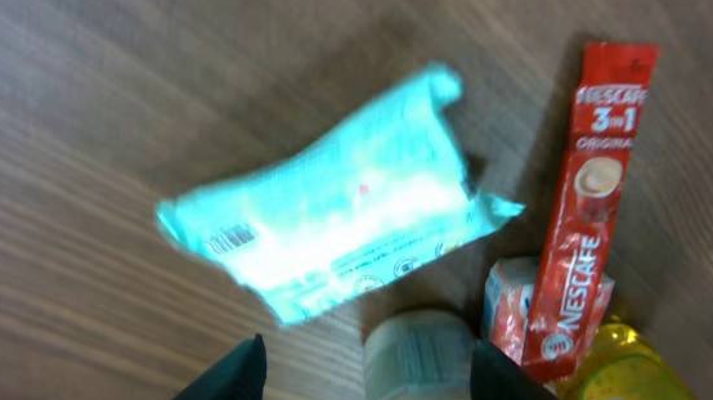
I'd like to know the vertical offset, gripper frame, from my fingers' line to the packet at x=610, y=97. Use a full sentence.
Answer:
According to the wrist camera, the packet at x=610, y=97 sits relative to the claw's center line at 44 mm up.
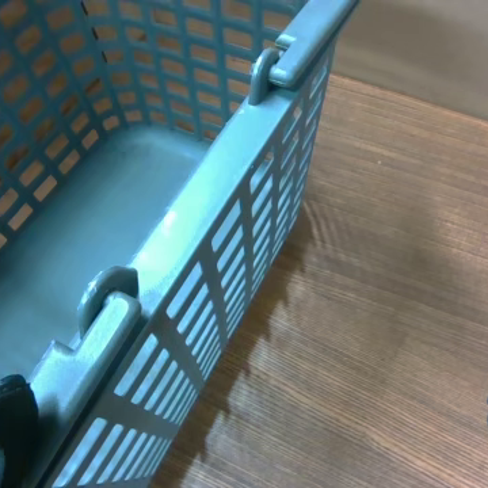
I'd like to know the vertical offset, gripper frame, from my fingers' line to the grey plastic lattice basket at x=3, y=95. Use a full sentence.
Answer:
According to the wrist camera, the grey plastic lattice basket sits relative to the claw's center line at 25 mm up.
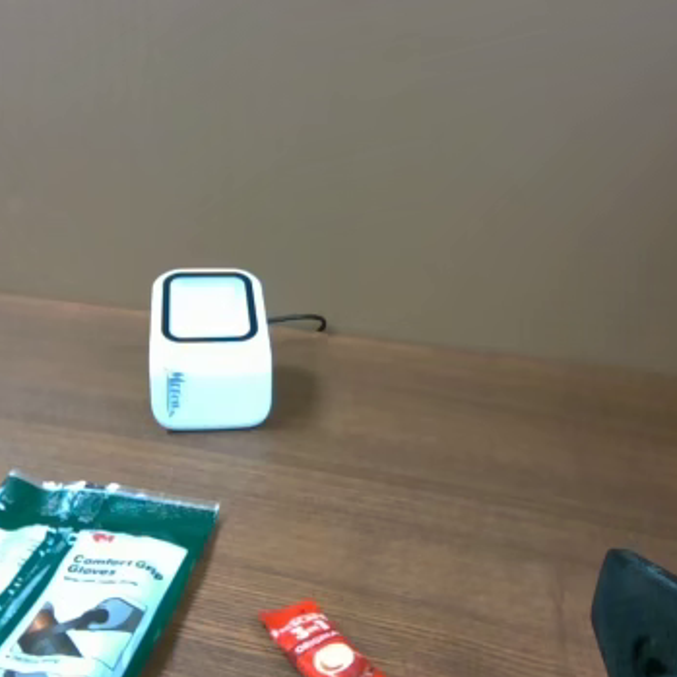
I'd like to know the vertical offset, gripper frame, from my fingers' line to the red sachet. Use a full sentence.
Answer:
According to the wrist camera, the red sachet sits relative to the claw's center line at 175 mm down.
